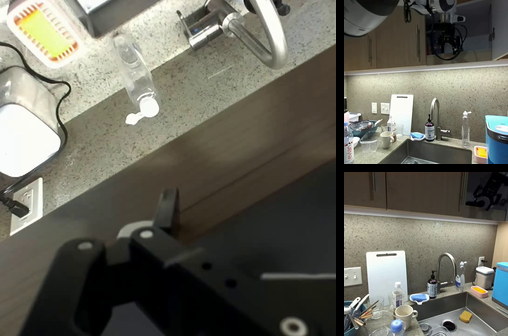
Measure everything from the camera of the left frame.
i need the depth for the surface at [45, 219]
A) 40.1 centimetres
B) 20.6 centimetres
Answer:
B
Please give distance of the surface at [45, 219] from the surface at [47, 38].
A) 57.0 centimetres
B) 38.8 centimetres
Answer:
A
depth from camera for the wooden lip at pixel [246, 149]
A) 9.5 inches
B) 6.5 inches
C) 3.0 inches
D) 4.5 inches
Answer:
B
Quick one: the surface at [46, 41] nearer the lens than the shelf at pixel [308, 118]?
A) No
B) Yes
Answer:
A
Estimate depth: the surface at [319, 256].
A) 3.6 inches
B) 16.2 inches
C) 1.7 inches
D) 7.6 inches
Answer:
D
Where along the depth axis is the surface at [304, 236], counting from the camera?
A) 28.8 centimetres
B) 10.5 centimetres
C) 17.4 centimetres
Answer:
C
